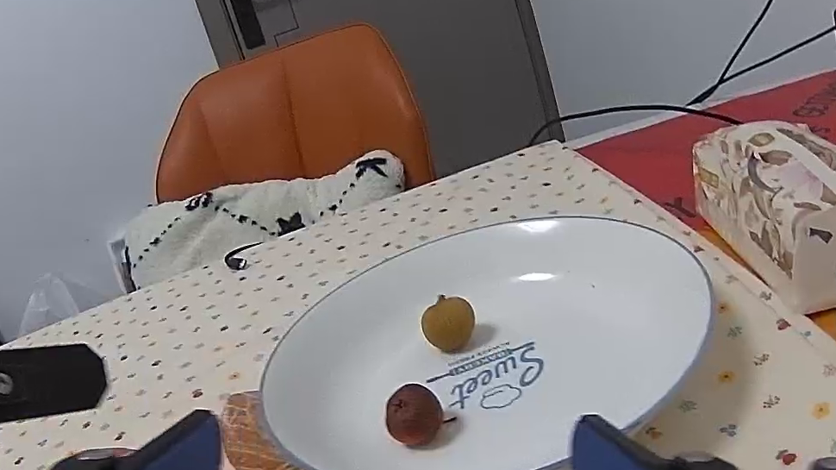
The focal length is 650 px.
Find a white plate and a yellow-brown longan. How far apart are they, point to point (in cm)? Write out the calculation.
White plate: at (633, 285), depth ≈ 29.4 cm
Yellow-brown longan: at (449, 322), depth ≈ 31.5 cm
Gap across the image ≈ 9.0 cm
Depth gap = 31.5 − 29.4 = 2.1 cm
Straight-line distance = √(gap across the image² + depth gap²) = √(9.0² + 2.1²) = 9.2 cm
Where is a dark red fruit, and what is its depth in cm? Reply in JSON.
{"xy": [414, 415], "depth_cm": 25.8}
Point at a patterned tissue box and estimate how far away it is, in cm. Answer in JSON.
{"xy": [806, 207], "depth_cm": 24.3}
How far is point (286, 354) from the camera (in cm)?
31.0
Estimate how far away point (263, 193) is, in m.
0.932
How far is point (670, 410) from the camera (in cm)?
24.1
